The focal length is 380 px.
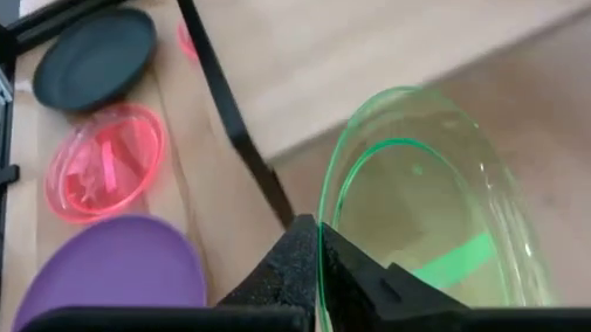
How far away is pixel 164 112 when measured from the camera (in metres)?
0.470

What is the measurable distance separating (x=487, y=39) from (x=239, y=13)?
0.597 feet

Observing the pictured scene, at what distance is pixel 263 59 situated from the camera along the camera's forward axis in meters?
0.269

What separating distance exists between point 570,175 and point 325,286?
1.057 ft

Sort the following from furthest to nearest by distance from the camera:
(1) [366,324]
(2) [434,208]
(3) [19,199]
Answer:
(3) [19,199]
(2) [434,208]
(1) [366,324]

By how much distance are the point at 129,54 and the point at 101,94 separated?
72mm

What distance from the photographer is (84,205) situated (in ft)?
1.379

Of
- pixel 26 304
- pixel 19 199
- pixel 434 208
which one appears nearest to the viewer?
pixel 434 208

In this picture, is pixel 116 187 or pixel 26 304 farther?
pixel 116 187

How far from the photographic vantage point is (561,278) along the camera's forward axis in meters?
0.289

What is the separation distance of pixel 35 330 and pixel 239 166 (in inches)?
14.58

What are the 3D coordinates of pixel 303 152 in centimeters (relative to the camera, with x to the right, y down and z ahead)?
(0.5, -0.8, 22.9)

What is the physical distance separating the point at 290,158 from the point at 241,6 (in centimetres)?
15.6

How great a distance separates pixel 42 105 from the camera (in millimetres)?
530

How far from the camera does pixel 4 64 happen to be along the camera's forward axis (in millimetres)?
596

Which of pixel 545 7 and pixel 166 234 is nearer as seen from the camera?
pixel 545 7

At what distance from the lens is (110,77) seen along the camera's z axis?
509 mm

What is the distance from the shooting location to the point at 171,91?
1.592 ft

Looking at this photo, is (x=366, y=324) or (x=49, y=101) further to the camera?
(x=49, y=101)

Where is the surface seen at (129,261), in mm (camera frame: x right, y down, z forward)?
(-165, 94, 366)

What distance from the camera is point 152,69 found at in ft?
1.693

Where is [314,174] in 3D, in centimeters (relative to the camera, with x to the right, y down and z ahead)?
(1.8, 0.9, 37.9)

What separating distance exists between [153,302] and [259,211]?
0.420 ft
